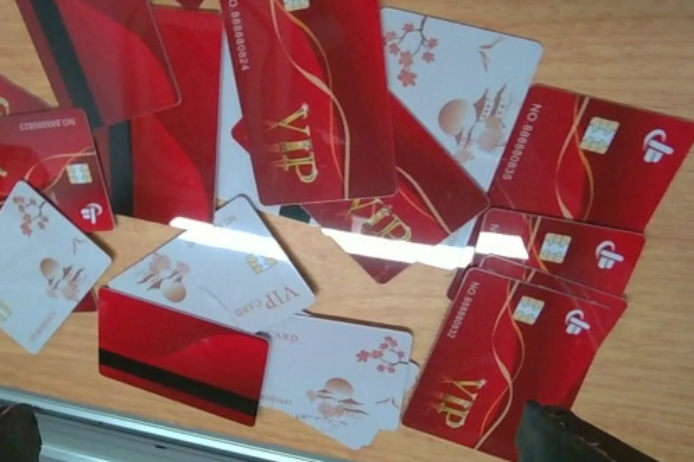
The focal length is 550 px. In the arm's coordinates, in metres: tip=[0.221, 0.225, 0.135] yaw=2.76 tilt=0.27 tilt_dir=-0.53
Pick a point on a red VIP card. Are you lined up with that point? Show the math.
Red VIP card: pixel (300, 14)
Spot straight below the gripper: (365, 200)
Error right in the picture: about -0.026 m
Error up in the picture: about 0.065 m
Picture right, in the arm's axes = (cos(yaw), sin(yaw)) = (cos(2.76), sin(2.76)) = (-0.928, 0.372)
Picture up, in the arm's axes = (-sin(yaw), cos(yaw)) = (-0.372, -0.928)
Move = error right * picture right + error up * picture up = -0.026 * (-0.928, 0.372) + 0.065 * (-0.372, -0.928) = (0.000, -0.070) m
New position = tip + move = (0.221, 0.225) + (0.000, -0.070) = (0.221, 0.155) m
Length of the move = sqrt(0.000^2 + (-0.070)^2) = 0.070 m
Lined up (within 0.02 m)? 0.070 >= 0.02, so no
